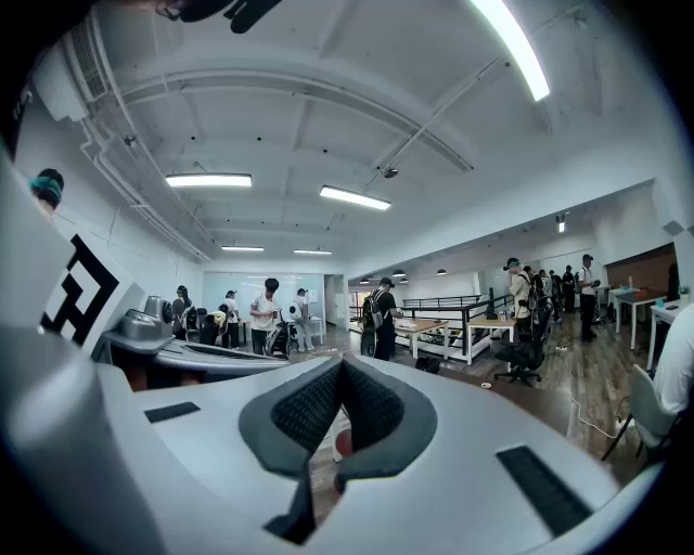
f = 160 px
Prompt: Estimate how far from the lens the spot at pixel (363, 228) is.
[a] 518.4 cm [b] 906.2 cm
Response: a

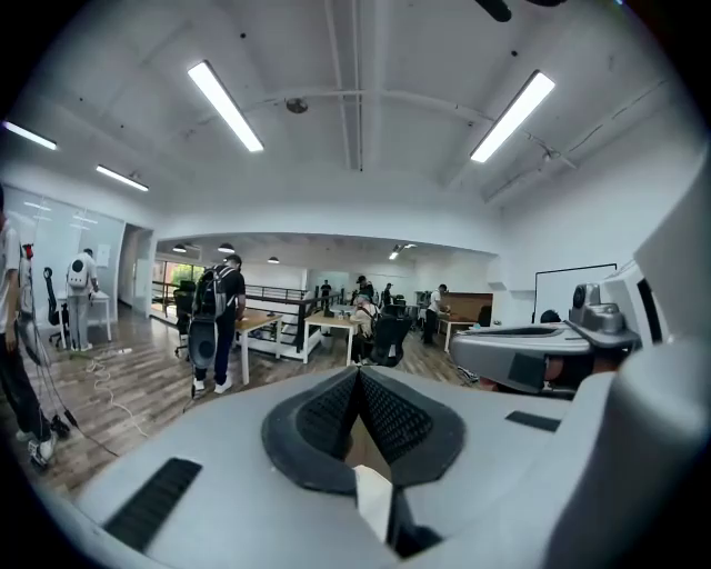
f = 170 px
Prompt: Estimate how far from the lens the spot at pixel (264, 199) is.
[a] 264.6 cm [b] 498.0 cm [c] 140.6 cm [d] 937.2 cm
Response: a

